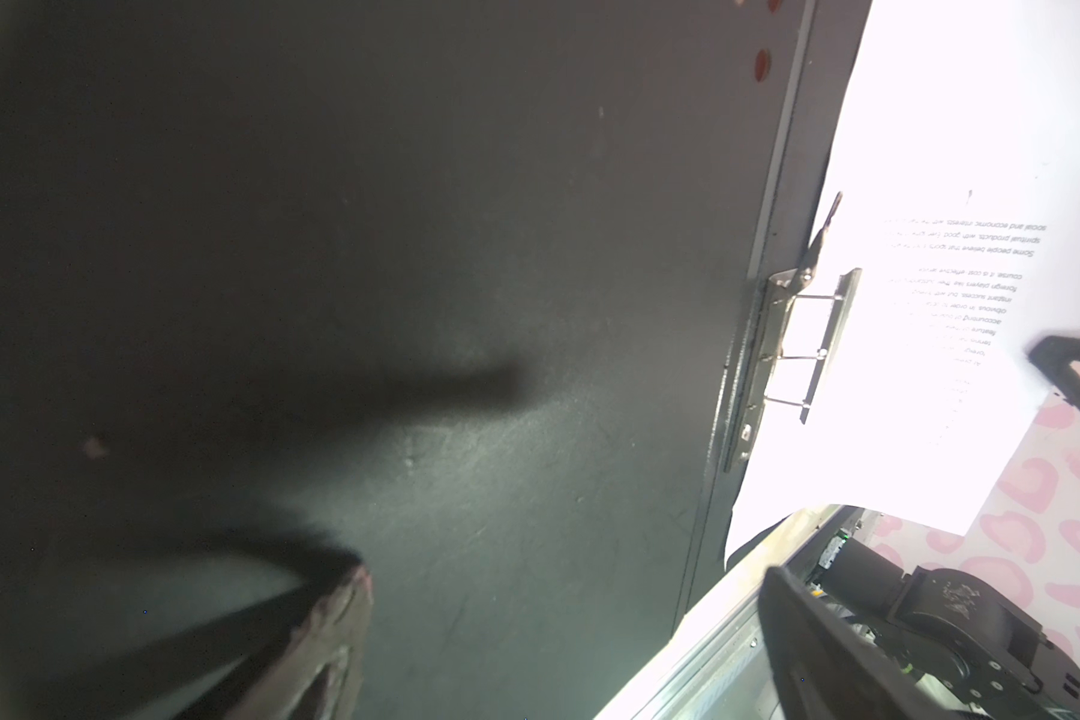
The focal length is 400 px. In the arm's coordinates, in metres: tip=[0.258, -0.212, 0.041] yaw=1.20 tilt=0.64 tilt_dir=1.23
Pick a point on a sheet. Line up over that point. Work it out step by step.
Sheet: pixel (990, 168)
Spot straight below the gripper: (497, 512)
Gap right in the picture ≈ 0.270 m
Gap up in the picture ≈ 0.080 m
Picture right, in the arm's axes = (cos(yaw), sin(yaw)) = (cos(1.20), sin(1.20)) = (0.362, 0.932)
Picture up, in the arm's axes = (-sin(yaw), cos(yaw)) = (-0.932, 0.362)
Move = gap right × picture right + gap up × picture up = 0.270 × (0.362, 0.932) + 0.080 × (-0.932, 0.362) = (0.023, 0.281) m
Target = tip + move = (0.258, -0.212) + (0.023, 0.281) = (0.281, 0.069) m
Length of the move = √(0.023² + 0.281²) = 0.282 m
Lined up to begin with (within 0.02 m)? 0.282 ≥ 0.02, so no
